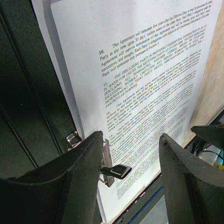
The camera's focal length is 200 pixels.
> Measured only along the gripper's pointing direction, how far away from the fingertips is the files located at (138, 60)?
Roughly 6.4 cm.
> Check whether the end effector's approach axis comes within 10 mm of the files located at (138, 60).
No.
